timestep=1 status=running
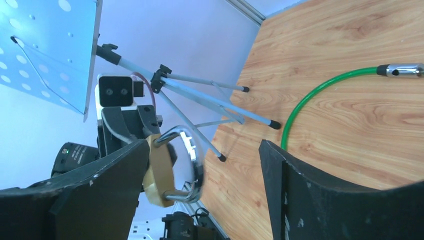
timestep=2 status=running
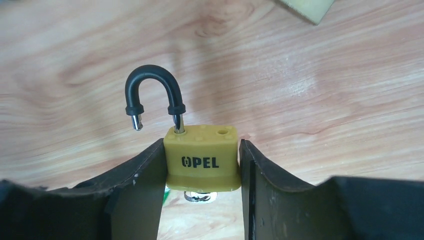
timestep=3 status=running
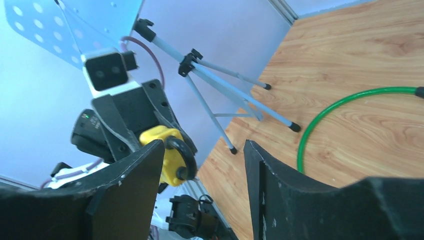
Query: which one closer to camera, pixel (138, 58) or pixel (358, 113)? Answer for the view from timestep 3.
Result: pixel (358, 113)
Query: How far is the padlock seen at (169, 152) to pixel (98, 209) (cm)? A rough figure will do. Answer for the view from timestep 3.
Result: 10 cm
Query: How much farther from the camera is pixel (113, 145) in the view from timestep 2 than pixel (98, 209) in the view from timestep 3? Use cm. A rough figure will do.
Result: 15 cm
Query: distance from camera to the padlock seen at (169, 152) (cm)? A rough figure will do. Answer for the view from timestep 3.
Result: 16 cm
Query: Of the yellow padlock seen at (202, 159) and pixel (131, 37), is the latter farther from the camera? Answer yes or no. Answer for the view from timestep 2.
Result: yes
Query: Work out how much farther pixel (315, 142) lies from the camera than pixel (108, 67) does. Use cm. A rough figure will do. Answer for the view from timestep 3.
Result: 24 cm
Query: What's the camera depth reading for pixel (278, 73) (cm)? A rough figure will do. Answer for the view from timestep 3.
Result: 73 cm
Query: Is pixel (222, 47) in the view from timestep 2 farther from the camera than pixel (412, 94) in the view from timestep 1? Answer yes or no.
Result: no
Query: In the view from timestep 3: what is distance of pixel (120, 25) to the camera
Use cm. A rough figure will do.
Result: 42 cm
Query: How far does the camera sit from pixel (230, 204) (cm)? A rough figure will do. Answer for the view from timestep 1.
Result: 58 cm
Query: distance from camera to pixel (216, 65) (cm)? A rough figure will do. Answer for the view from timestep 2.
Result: 17 cm
